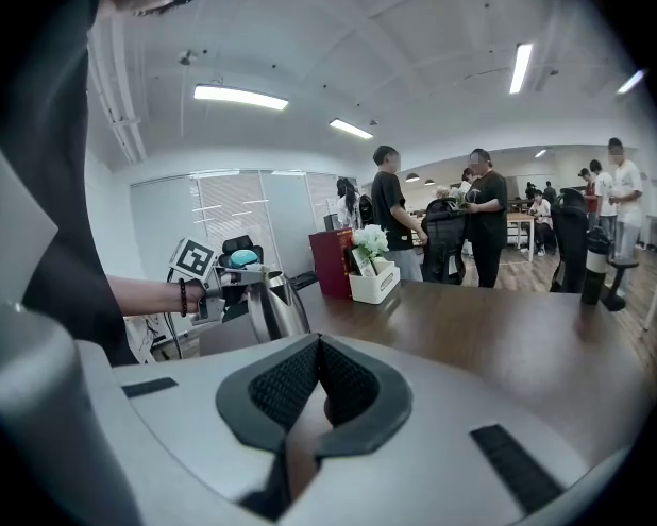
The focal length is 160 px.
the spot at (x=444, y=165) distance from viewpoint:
10.7 ft.
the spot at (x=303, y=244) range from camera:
11.1 ft.
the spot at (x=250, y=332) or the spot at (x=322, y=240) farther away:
The spot at (x=322, y=240).
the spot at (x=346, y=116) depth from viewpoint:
9.7 ft.
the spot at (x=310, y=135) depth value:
10.7 ft.
